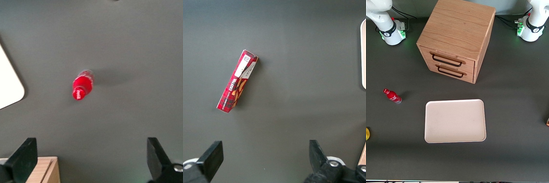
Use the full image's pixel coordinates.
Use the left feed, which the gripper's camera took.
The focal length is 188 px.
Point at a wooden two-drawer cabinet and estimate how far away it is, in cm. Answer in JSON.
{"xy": [35, 180], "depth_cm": 53.1}
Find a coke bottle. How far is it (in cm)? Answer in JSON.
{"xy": [81, 85], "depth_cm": 43.7}
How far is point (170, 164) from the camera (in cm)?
10.0
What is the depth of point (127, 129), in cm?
62.1
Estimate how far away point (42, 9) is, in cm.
55.1
